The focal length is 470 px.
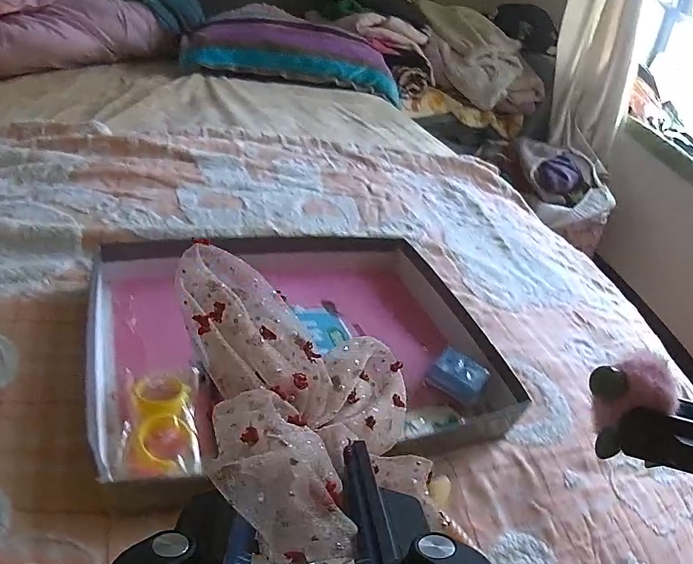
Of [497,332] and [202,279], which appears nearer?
[202,279]

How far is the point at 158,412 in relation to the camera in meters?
0.265

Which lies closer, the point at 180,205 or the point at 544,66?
the point at 180,205

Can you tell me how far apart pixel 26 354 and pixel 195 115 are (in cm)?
63.7

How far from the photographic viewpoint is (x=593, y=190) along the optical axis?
5.056 feet

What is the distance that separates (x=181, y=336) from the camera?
1.121 ft

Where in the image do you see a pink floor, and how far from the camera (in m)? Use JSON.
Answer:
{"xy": [387, 307], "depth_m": 0.439}

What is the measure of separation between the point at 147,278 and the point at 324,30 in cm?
109.3

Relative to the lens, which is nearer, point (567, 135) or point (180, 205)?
point (180, 205)

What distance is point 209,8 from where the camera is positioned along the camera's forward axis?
1.624 m

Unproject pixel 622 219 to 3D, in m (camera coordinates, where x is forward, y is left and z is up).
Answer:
(1.706, -1.154, 0.294)

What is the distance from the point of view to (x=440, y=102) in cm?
171.3

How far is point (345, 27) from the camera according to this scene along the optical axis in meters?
1.557

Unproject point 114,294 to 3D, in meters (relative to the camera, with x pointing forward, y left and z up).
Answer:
(0.359, 0.194, -0.007)

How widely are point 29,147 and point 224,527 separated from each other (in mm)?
687

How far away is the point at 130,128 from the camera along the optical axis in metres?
0.675

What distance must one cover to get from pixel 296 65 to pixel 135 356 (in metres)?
1.035

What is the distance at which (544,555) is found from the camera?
0.266 metres
